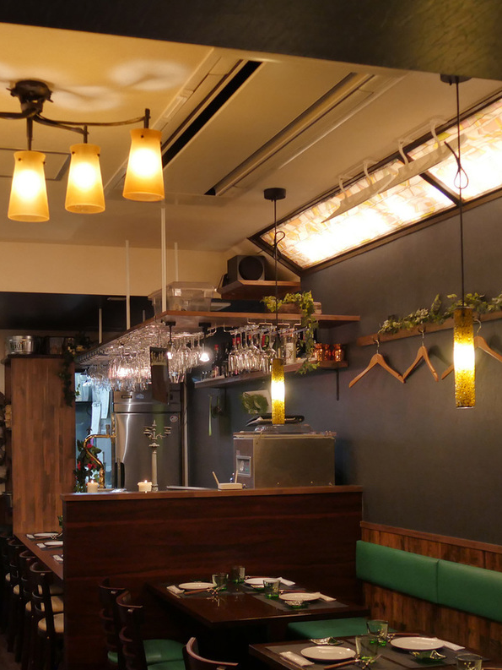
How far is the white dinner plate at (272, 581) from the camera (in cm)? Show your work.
Edge pixels: (244, 582), (295, 582)
Physical span ≈ 26.2 cm
Apparent span = 295 - 244 = 51 px
Focal length ≈ 890 px
Depth = focal length × physical span / apparent span = 890 × 26.2 / 51 = 457.2 cm
